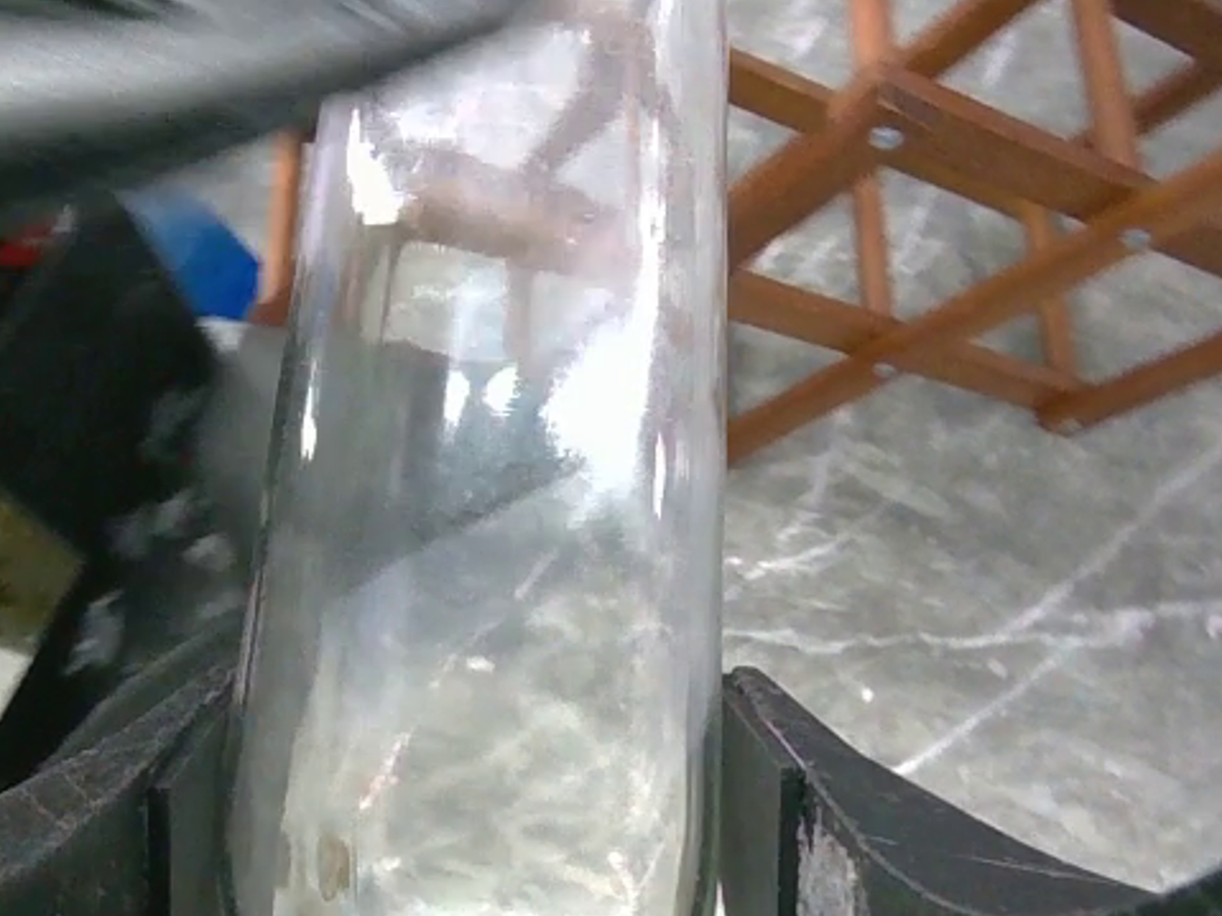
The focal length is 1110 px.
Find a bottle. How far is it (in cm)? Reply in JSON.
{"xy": [473, 782], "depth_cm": 11.8}
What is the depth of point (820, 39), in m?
0.60
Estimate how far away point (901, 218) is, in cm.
54.8
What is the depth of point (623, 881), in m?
0.12
